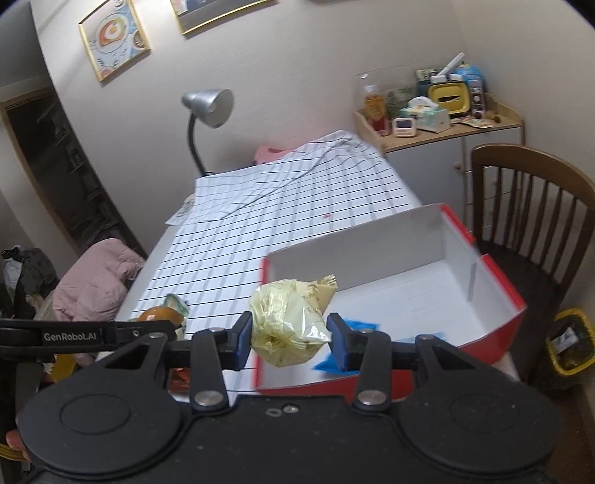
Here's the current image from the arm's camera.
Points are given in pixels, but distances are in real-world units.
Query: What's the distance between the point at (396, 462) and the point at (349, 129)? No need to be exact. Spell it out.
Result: One hundred nineteen centimetres.
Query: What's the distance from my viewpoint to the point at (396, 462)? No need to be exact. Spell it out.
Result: Four centimetres.
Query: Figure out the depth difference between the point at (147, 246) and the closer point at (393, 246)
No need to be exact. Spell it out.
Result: One hundred three centimetres.
